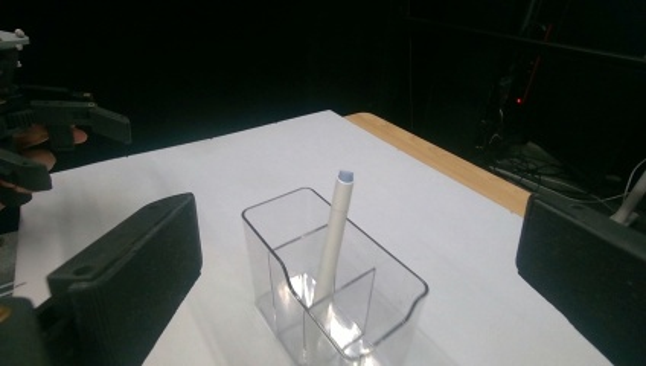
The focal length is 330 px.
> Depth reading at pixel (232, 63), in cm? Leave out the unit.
88.1
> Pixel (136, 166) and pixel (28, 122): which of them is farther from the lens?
pixel (136, 166)
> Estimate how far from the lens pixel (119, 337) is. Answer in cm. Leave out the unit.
6.1
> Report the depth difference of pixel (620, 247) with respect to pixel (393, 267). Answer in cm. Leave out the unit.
-14.8
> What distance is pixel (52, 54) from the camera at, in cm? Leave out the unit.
63.1
